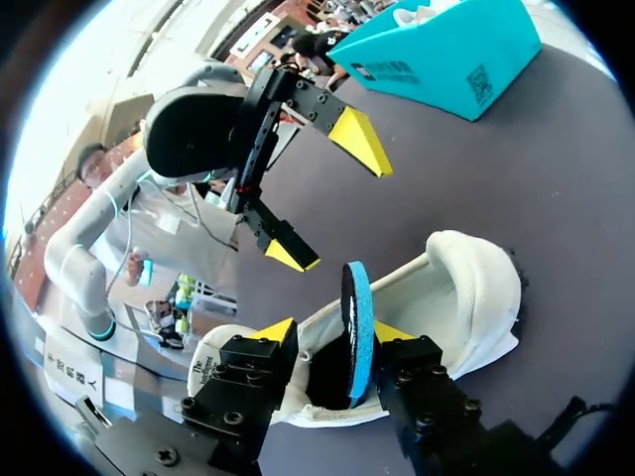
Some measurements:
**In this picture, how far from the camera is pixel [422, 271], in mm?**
~111 mm

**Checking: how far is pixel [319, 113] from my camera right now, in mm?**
~99 mm

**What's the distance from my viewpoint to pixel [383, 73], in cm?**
~26.4 cm

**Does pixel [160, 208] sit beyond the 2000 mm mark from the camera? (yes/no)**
No

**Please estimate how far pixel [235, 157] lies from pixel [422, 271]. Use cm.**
~16.2 cm

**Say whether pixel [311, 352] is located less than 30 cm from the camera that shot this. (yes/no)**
Yes

